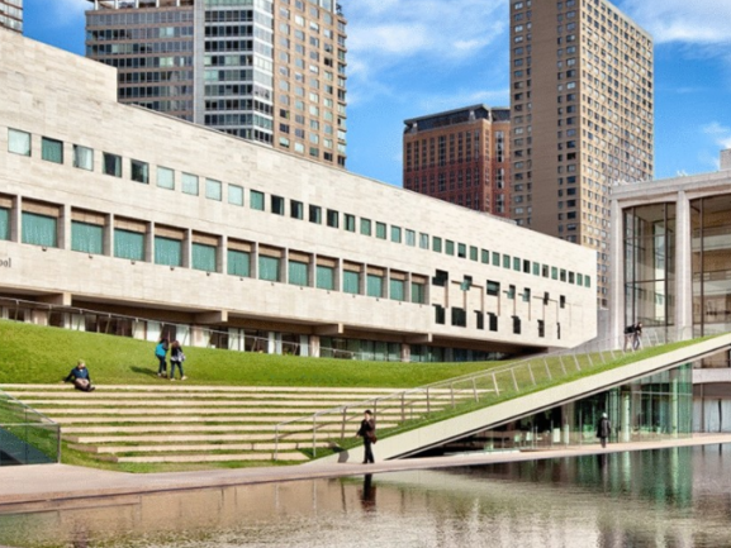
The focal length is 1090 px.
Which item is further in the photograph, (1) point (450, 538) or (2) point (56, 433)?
(2) point (56, 433)

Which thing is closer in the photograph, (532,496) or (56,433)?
(532,496)

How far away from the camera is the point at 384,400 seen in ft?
113

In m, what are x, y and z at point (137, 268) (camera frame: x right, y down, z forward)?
(-11.50, -0.26, 55.50)

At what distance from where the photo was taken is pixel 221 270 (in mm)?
60239

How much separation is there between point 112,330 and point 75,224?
732cm

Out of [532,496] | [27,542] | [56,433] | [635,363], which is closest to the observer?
[27,542]

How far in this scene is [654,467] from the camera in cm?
3085

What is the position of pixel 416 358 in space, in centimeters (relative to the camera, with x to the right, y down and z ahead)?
(363, 607, 7826)

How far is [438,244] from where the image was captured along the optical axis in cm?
7816

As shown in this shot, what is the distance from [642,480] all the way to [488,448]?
12.4 meters

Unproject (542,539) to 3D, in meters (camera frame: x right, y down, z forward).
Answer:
(2.40, 3.60, 14.81)

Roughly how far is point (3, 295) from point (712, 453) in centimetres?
3211

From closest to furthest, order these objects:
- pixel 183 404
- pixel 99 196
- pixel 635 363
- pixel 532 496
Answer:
pixel 532 496 < pixel 183 404 < pixel 635 363 < pixel 99 196

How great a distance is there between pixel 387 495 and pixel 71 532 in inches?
300

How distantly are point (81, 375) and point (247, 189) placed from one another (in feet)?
96.7

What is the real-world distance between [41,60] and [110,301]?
42.0ft

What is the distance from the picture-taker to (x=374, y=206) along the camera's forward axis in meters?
72.5

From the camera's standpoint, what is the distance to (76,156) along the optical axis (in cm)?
5327

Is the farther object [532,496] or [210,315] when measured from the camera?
[210,315]

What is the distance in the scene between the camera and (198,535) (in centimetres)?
1501

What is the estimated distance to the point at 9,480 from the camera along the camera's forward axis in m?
22.9

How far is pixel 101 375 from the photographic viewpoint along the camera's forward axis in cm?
3853
